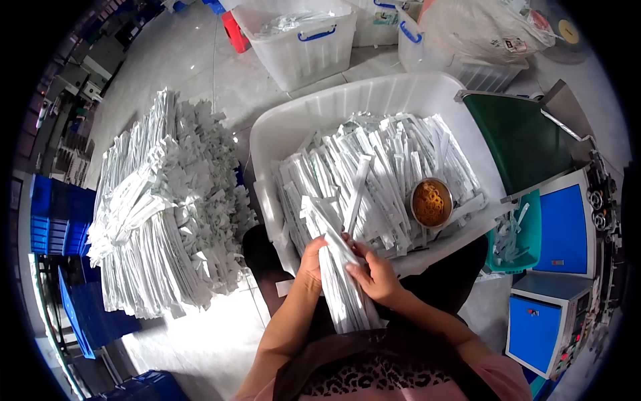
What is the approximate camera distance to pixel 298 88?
0.948 m

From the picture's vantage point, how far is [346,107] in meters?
0.584

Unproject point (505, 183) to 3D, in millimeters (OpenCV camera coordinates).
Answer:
(492, -85, 394)

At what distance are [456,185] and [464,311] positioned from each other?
63.4cm

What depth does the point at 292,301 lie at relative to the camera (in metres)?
0.360

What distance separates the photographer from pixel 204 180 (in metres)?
0.411

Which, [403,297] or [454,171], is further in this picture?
[454,171]

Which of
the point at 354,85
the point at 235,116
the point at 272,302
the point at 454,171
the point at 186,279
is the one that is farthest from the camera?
the point at 235,116

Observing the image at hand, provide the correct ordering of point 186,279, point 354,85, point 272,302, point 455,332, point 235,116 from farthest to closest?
1. point 235,116
2. point 354,85
3. point 272,302
4. point 186,279
5. point 455,332

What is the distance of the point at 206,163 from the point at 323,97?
357 millimetres

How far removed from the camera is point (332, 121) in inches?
25.02

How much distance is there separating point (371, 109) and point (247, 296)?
940 mm

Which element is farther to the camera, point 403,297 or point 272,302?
point 272,302

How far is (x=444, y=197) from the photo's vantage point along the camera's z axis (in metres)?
0.519

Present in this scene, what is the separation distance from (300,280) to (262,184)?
0.243 metres

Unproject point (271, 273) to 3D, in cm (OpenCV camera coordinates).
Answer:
(-12.0, 13.6, 44.2)

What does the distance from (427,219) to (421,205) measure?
0.044 m

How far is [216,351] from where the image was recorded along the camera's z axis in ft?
2.696

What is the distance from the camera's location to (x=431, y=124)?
0.660 metres

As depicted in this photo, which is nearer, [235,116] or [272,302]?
[272,302]

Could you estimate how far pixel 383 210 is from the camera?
1.745ft

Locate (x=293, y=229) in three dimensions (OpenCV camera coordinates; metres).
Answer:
(-0.082, 0.040, 0.524)

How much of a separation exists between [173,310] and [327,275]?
12.25 inches
